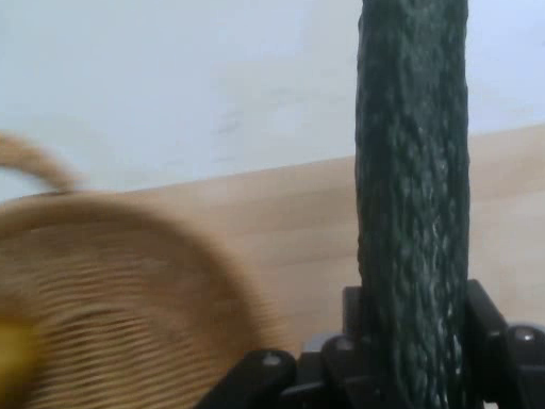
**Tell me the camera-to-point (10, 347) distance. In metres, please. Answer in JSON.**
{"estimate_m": 0.359}

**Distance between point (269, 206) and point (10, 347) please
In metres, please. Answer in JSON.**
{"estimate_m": 0.168}

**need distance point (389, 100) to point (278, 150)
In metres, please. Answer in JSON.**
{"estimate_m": 0.270}

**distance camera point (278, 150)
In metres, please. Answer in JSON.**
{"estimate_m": 0.432}

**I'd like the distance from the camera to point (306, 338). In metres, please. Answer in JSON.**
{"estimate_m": 0.365}

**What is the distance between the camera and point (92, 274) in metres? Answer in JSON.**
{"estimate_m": 0.391}

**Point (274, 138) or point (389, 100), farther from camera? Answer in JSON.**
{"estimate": "point (274, 138)"}

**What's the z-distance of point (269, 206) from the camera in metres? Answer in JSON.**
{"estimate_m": 0.407}

